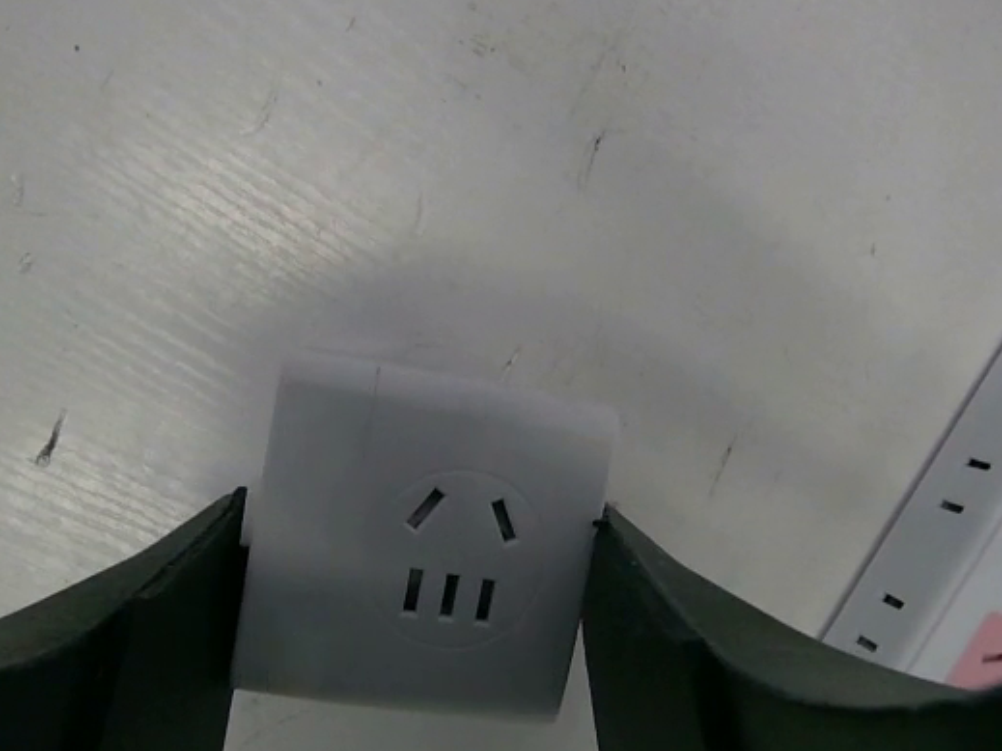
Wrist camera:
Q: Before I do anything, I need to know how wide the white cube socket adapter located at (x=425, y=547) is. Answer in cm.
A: 5.9
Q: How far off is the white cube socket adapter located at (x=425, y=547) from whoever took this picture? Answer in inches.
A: 5.0
